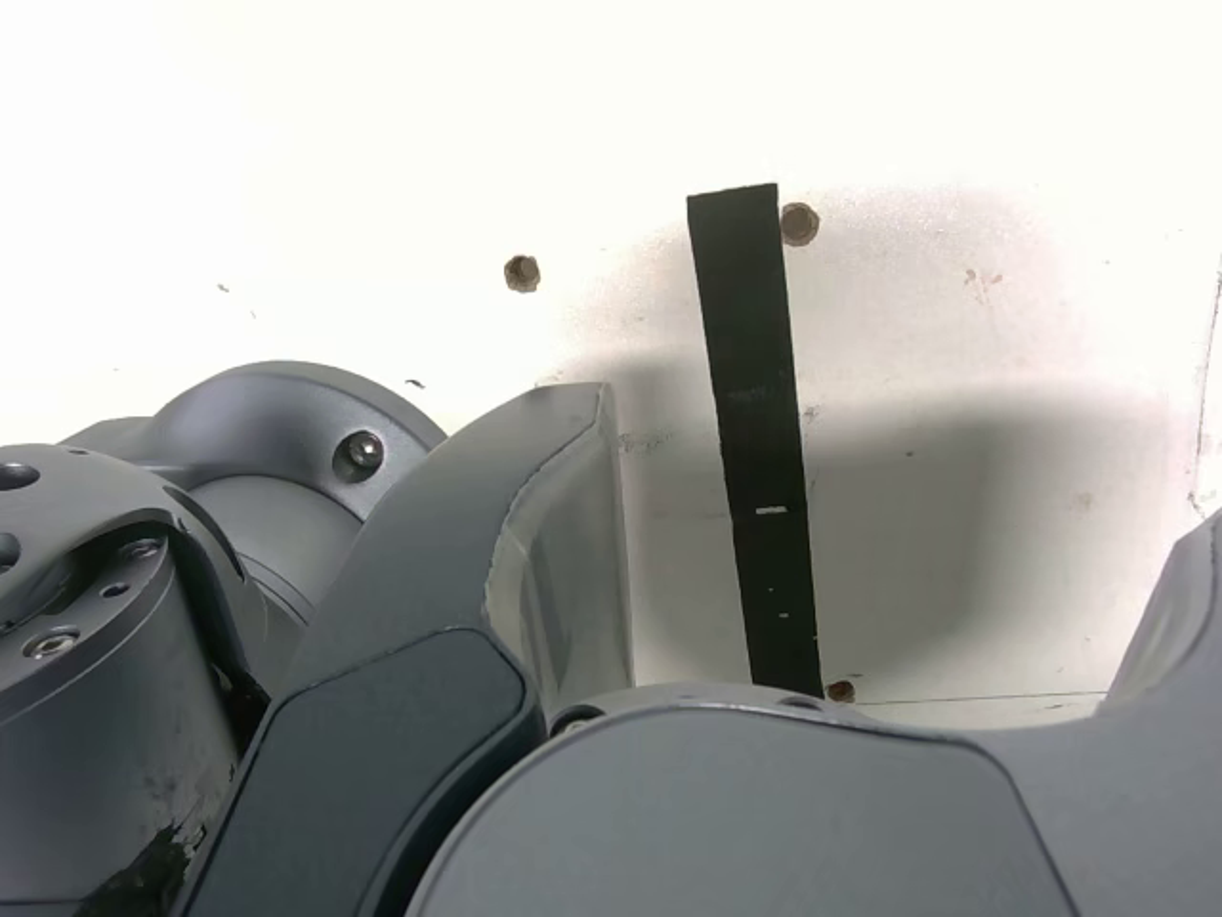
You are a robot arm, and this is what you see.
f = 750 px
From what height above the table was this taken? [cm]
About 18 centimetres.
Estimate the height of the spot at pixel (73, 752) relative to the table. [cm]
About 11 centimetres.
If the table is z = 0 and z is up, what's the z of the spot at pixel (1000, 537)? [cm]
About 0 centimetres.
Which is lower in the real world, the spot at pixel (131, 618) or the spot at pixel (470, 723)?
The spot at pixel (131, 618).
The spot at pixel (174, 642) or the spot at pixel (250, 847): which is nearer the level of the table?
The spot at pixel (174, 642).
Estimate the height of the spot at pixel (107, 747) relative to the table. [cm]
About 11 centimetres.
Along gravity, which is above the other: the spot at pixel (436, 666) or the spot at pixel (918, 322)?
The spot at pixel (436, 666).
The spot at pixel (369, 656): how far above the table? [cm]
About 12 centimetres.
